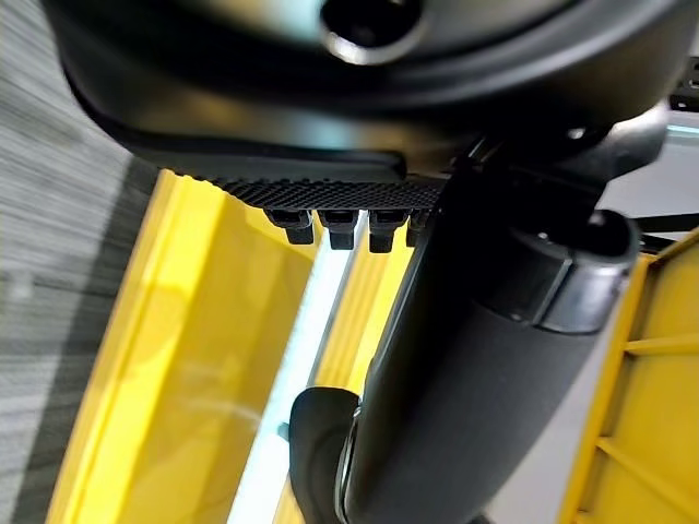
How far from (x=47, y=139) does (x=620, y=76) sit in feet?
2.454

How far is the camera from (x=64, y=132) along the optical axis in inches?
21.14

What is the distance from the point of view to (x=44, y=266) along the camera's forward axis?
563 millimetres

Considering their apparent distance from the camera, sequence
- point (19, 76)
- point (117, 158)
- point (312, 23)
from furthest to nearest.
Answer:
1. point (117, 158)
2. point (19, 76)
3. point (312, 23)

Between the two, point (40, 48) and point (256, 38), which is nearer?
point (256, 38)

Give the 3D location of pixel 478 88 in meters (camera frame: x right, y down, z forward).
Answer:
(0.015, -0.025, 0.044)

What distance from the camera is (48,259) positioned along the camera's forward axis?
56.6cm

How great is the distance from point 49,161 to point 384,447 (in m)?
0.729

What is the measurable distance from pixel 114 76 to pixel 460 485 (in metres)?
0.093

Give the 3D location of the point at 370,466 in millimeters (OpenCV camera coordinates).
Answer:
(1, 45, 78)

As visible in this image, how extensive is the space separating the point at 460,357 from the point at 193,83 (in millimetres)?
58

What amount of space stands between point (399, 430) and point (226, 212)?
64.9 centimetres

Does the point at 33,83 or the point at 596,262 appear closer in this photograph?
the point at 596,262

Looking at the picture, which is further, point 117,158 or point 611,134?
point 117,158

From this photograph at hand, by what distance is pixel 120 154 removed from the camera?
61.6cm

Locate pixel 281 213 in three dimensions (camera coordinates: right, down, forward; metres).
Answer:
(-0.033, -0.024, 0.129)

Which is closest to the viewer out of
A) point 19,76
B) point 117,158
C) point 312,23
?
point 312,23

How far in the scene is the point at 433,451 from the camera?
0.220 feet

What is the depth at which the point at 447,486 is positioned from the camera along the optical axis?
0.071 metres

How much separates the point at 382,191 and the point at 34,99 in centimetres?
70.1

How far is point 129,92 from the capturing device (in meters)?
0.046

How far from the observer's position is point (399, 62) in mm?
43

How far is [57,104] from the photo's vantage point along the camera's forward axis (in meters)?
0.518
